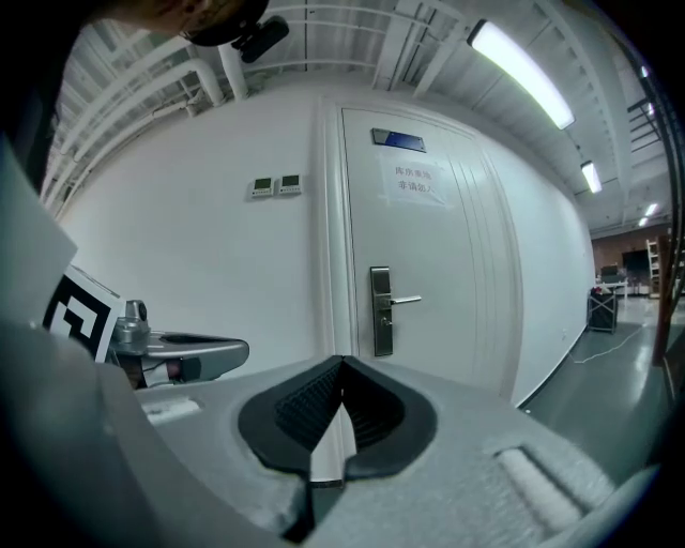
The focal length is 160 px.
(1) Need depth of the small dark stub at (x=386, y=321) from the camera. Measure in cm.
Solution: Roughly 55.4 cm from the viewpoint.
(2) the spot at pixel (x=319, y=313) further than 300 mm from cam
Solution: yes
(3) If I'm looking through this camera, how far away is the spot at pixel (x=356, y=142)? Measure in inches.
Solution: Estimated at 23.6 in.
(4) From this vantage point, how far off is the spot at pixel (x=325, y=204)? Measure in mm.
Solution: Roughly 551 mm.
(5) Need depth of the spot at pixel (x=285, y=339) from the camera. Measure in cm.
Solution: About 50.9 cm.
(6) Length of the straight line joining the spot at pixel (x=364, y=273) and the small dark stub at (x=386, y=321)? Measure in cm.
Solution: Estimated: 19.0 cm.
